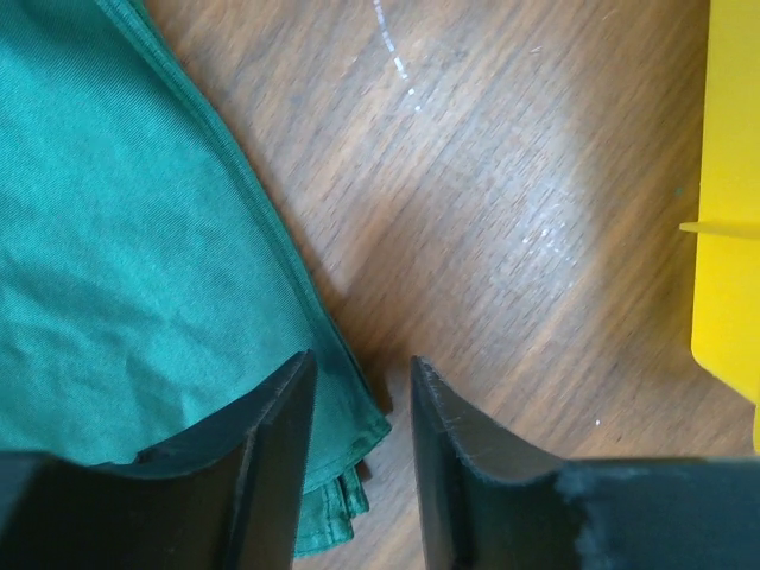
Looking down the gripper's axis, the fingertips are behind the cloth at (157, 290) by 0.025 metres.
